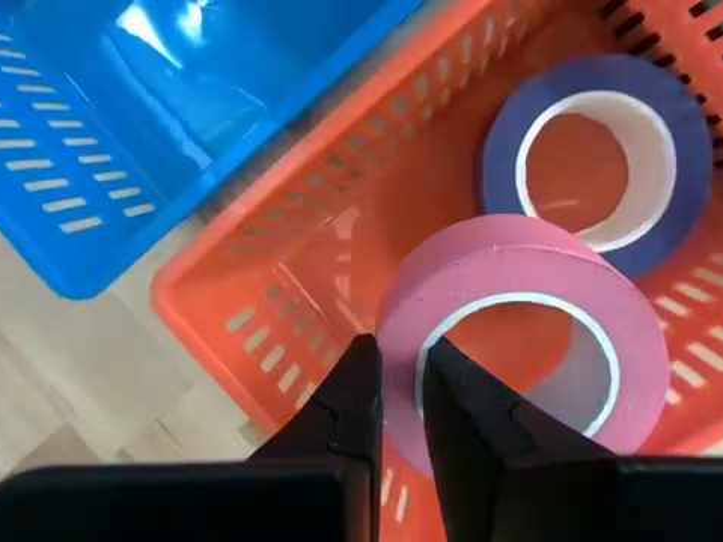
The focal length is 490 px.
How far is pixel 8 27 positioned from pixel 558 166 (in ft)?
0.596

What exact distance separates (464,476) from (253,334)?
0.082 m

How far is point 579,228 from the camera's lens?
0.514 ft

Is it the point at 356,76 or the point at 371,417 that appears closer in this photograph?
the point at 371,417

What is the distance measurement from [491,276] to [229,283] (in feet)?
0.262

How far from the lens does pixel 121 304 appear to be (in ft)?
0.583

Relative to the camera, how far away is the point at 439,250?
0.103 m

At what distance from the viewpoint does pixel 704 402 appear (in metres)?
0.119

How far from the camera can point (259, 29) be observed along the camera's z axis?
6.18 inches

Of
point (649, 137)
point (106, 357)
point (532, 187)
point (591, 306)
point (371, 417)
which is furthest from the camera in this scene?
point (106, 357)

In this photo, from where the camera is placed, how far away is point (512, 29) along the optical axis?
0.436 ft

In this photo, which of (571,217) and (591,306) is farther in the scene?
(571,217)

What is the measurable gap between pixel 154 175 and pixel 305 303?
6.8 cm

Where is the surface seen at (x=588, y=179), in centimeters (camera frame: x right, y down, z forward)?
(7.2, -2.9, 15.4)

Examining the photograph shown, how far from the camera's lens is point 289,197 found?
0.126 meters

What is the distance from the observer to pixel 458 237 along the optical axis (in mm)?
104

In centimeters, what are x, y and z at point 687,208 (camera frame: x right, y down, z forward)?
(8.8, -1.7, 13.1)

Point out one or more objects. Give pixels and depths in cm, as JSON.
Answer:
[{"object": "pink tape roll", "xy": [518, 345], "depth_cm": 16.7}, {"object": "purple tape roll", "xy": [592, 139], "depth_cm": 15.1}]
